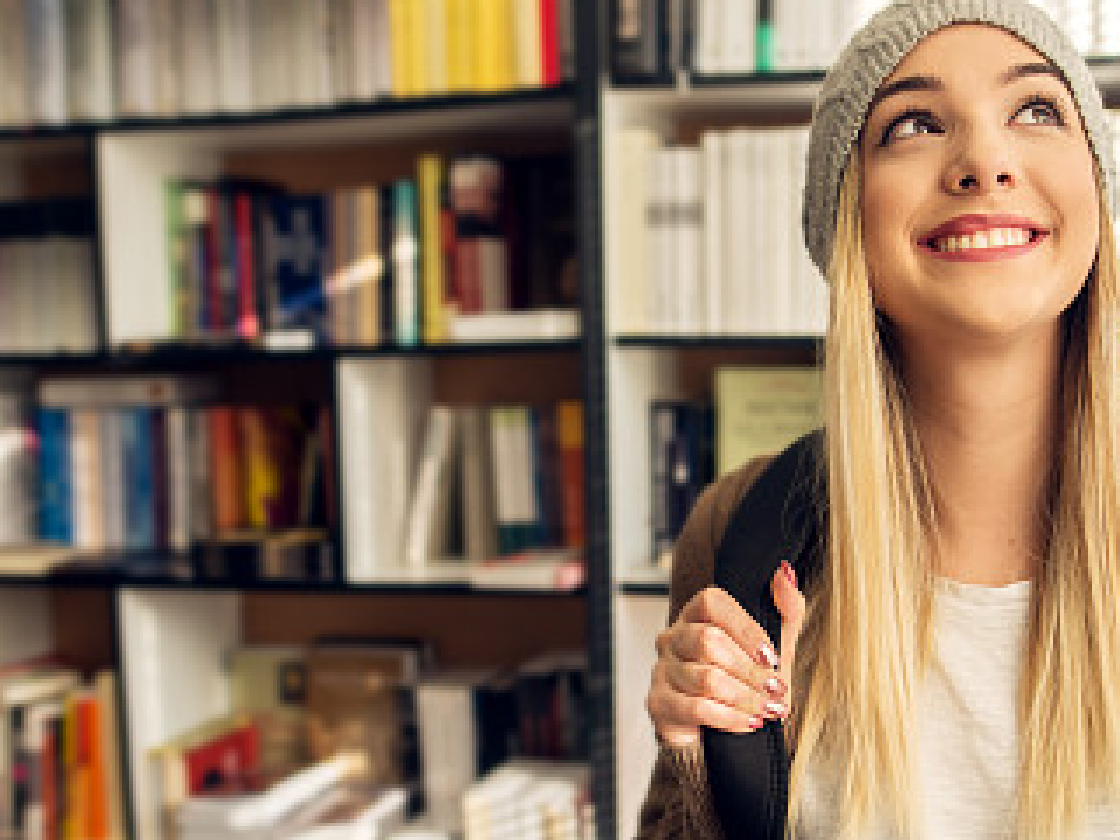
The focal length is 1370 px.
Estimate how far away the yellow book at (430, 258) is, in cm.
218.0
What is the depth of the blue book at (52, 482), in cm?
241.2
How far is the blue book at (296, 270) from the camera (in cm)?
226.6
